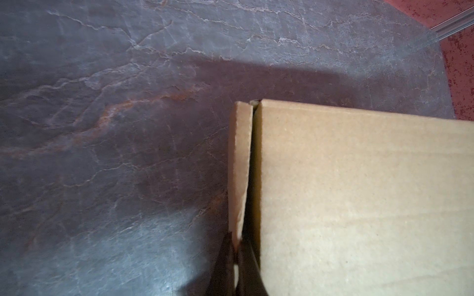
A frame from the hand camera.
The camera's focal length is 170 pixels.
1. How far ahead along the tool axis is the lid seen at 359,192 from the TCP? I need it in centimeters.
About 2.3 cm.
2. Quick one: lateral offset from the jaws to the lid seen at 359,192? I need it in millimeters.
Right: 83 mm.
